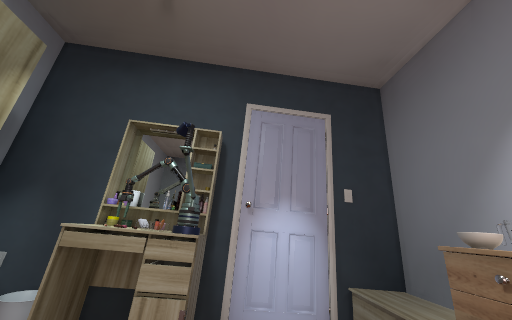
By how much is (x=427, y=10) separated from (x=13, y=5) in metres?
3.277

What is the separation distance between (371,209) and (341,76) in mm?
1432

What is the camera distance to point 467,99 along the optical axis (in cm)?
142.2

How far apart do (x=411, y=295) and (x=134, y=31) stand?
3.272 metres

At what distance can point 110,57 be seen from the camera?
7.098 ft

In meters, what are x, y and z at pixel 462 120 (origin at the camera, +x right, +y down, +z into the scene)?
(1.440, -0.276, 1.438)

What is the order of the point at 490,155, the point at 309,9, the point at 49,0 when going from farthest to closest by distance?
the point at 49,0 → the point at 309,9 → the point at 490,155

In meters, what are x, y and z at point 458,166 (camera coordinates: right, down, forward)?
(1.403, 0.045, 1.428)

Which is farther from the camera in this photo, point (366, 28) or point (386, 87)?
point (386, 87)

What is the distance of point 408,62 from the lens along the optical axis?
2004mm

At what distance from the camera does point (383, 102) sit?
90.76 inches

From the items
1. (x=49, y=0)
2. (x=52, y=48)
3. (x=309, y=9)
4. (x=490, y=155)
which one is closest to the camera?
(x=490, y=155)

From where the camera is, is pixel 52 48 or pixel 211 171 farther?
pixel 52 48

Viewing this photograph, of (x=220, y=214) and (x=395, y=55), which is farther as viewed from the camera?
(x=395, y=55)

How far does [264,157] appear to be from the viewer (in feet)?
6.516

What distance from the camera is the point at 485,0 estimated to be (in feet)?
4.536

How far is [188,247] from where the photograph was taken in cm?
125.3

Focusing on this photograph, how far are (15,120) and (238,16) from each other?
212.6 cm

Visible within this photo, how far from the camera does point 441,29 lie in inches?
66.43

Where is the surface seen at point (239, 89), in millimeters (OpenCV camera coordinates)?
(-176, -752, 2199)

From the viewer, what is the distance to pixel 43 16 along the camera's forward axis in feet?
6.255

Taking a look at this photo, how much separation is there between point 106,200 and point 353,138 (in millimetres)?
2300

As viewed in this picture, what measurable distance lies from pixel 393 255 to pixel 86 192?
2680mm
